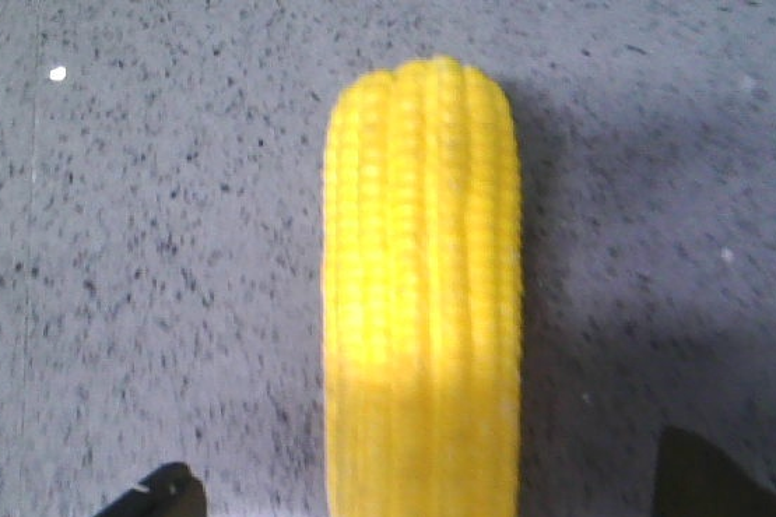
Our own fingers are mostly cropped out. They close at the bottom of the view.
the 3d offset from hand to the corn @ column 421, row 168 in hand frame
0.4cm left, then 4.7cm up, then 6.5cm forward
